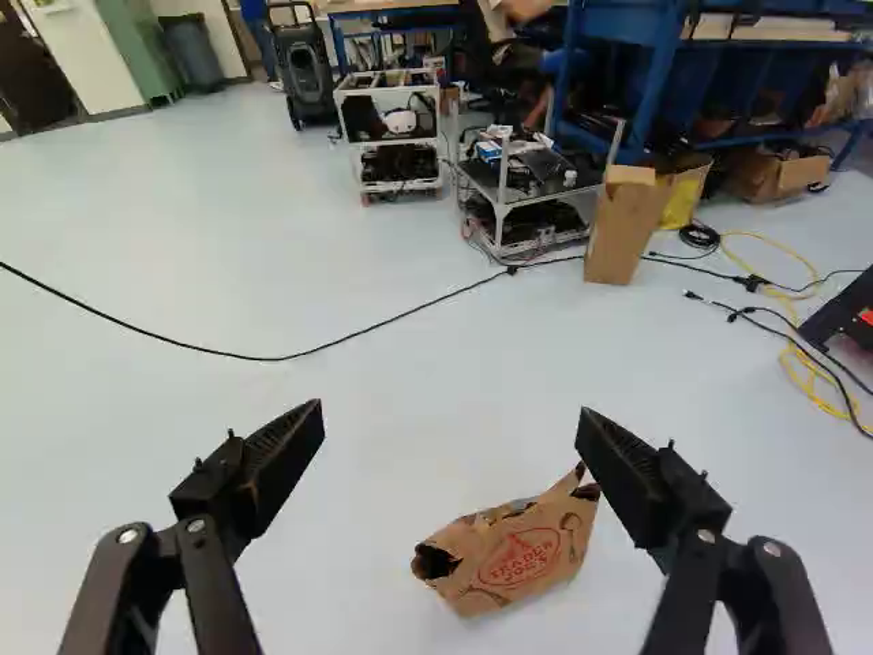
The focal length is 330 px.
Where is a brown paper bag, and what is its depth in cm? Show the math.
Location: (498, 556)
Endpoints: (429, 585), (596, 513)
Apparent size = √((596 - 429)² + (585 - 513)²) = 182 px
Real size ≈ 33.7 cm
Distance = focal length · real size / apparent size = 330 · 33.7 / 182 = 61.1 cm
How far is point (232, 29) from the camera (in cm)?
456.8
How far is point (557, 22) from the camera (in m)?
2.235
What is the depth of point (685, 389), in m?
1.107
